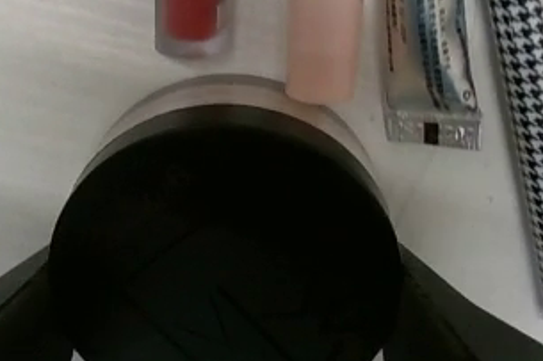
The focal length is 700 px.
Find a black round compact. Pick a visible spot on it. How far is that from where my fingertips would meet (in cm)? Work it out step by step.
Where the fingertips would meet: pixel (232, 259), depth ≈ 14.9 cm
Black round compact: pixel (223, 260), depth ≈ 12.1 cm
Forward = object depth - fingertip depth = 12.1 - 14.9 = -2.8 cm
Right of the fingertips ≈ 0.0 cm
Down from the fingertips ≈ -0.3 cm
Distance = sqrt(forward^2 + right^2 + down^2) = sqrt((-2.8)^2 + 0.0^2 + (-0.3)^2) = 2.8 cm
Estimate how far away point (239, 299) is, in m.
0.124
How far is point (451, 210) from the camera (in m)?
0.145
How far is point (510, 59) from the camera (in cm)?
12.6
